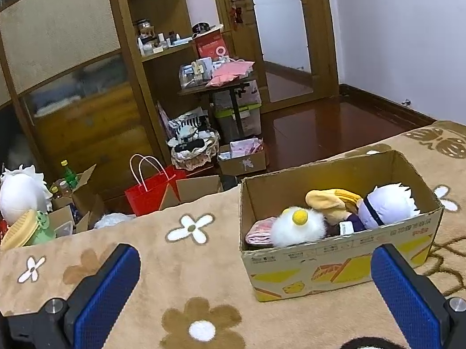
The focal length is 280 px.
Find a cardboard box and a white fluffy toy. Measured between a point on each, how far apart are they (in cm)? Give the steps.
Cardboard box: pixel (338, 264), depth: about 29.7 cm
White fluffy toy: pixel (300, 228), depth: about 27.3 cm
Offset across the image: about 7.2 cm
Depth offset = 29.7 - 27.3 = 2.4 cm
Distance = sqrt(offset across the image^2 + depth offset^2) = sqrt(7.2^2 + 2.4^2) = 7.6 cm
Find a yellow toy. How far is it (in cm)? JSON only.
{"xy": [331, 204], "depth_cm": 35.3}
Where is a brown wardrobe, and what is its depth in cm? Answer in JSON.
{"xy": [55, 28], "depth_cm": 93.0}
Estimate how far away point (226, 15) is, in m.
1.705
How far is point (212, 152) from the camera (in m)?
1.393
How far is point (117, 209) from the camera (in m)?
1.374
